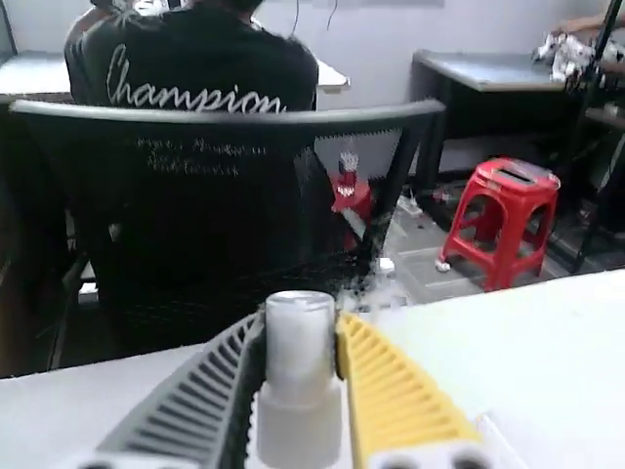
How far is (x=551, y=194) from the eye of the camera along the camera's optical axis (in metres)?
1.378

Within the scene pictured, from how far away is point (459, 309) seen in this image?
18.65 inches

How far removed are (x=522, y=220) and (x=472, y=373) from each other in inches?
44.30

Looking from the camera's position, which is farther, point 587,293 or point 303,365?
point 587,293

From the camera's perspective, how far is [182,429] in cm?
8.1

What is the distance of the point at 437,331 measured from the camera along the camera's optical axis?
0.447 metres

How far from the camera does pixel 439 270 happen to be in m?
1.556

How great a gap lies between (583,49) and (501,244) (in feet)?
2.635

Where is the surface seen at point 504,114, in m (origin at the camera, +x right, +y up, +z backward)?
(0.846, 0.484, -1.883)

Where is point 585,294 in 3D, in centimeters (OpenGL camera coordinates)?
(32.7, -7.6, -51.8)

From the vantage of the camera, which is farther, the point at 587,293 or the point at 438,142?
the point at 438,142

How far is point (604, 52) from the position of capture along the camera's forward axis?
1.562 metres

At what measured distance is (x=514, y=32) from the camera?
204.7cm

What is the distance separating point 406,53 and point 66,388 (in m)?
1.967

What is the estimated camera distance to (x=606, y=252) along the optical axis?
5.218 feet

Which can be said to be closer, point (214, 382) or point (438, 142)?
point (214, 382)

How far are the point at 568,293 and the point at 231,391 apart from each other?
21.07 inches

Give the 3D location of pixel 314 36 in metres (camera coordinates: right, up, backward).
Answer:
(0.045, 0.798, -1.843)

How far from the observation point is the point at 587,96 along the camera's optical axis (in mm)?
1584

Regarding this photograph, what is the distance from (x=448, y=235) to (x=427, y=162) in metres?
0.491

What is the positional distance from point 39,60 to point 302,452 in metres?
1.806

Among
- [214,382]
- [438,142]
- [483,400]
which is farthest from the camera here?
[438,142]

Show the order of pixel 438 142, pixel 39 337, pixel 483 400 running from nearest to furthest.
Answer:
pixel 483 400, pixel 39 337, pixel 438 142
